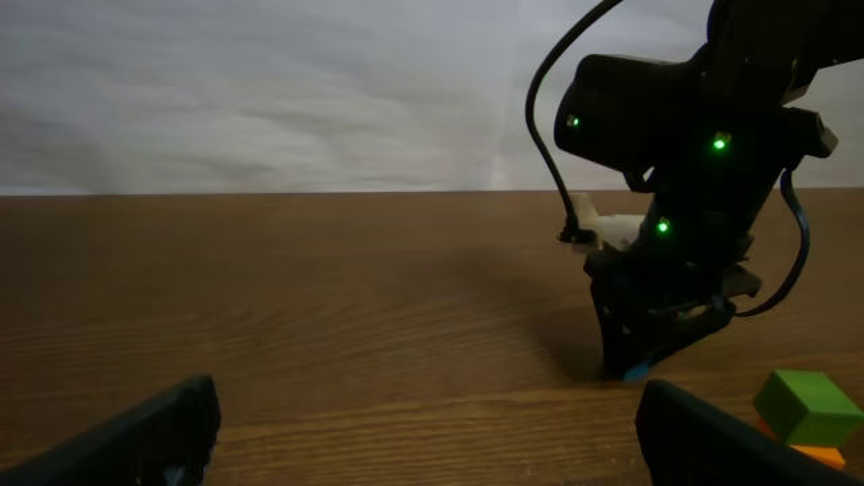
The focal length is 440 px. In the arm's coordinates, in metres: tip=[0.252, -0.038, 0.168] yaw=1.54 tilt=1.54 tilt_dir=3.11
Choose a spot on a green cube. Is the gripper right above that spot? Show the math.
Green cube: at (805, 407)
Where the gripper would land: below the image
Offset right in the image ≈ 0.197 m
Offset up in the image ≈ 0.092 m
Image right, in the arm's axes = (cos(yaw), sin(yaw)) = (cos(1.54), sin(1.54)) = (0.031, 1.000)
Image up, in the arm's axes = (-sin(yaw), cos(yaw)) = (-1.000, 0.031)
Move = offset right · image right + offset up · image up = 0.197 · (0.031, 1.000) + 0.092 · (-1.000, 0.031) = (-0.086, 0.200) m
Target = tip + move = (0.252, -0.038) + (-0.086, 0.200) = (0.166, 0.162) m
Distance to move = √((-0.086)² + 0.200²) = 0.218 m
Lined up (within 0.02 m)? 0.218 ≥ 0.02, so no
